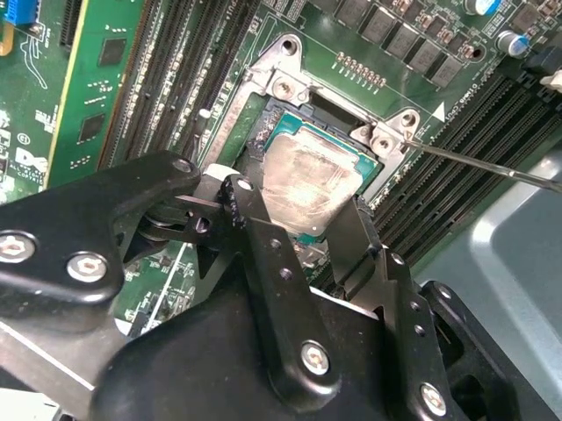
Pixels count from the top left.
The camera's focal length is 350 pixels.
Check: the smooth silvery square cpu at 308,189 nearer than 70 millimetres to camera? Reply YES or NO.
NO.

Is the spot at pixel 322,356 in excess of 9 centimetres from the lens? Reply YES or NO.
NO.

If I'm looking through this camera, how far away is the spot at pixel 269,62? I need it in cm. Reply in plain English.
From where the picture was taken, the spot at pixel 269,62 is about 12.9 centimetres away.

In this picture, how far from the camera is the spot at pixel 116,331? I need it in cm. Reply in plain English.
The spot at pixel 116,331 is at a depth of 6.1 centimetres.

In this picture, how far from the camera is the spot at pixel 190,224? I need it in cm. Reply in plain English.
The spot at pixel 190,224 appears at a camera distance of 10.5 centimetres.

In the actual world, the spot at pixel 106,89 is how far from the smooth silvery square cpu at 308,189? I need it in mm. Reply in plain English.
From the spot at pixel 106,89 to the smooth silvery square cpu at 308,189 it is 85 millimetres.

